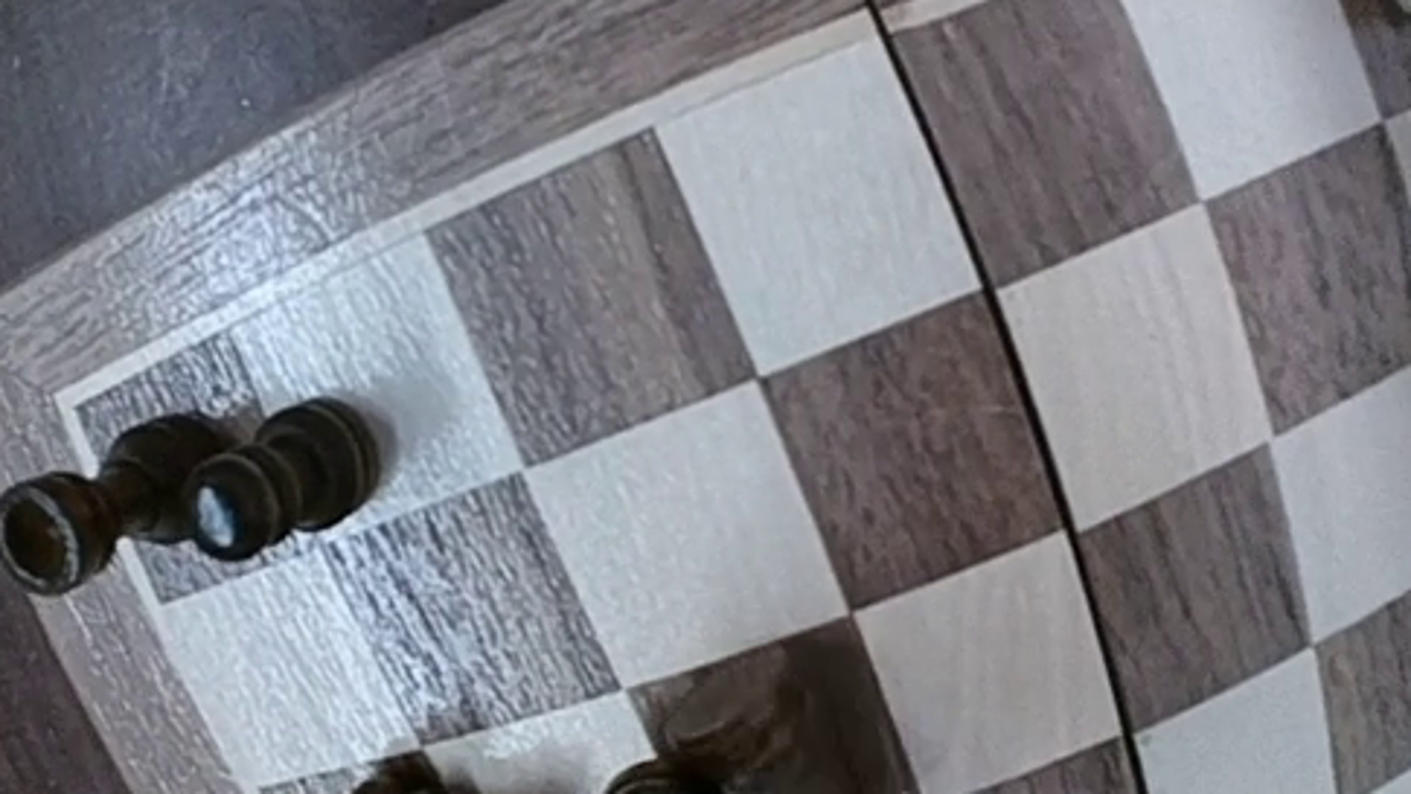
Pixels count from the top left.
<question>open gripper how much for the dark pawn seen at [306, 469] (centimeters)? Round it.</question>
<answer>1 cm</answer>
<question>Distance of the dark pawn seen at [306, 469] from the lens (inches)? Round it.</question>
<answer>4 in</answer>
